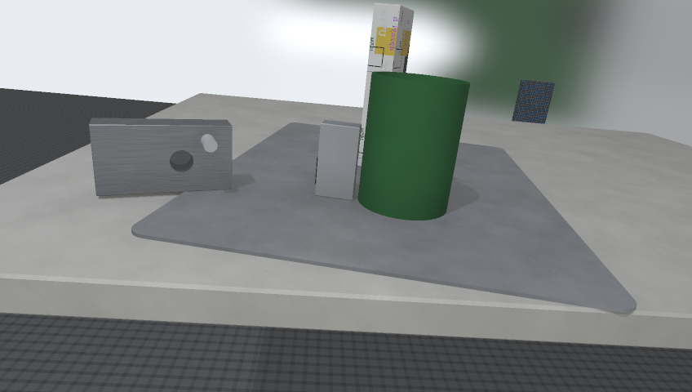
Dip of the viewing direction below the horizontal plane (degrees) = 20 deg
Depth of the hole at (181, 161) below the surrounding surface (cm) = 2cm
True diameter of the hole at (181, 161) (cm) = 2cm
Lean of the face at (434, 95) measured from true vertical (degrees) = 0 deg
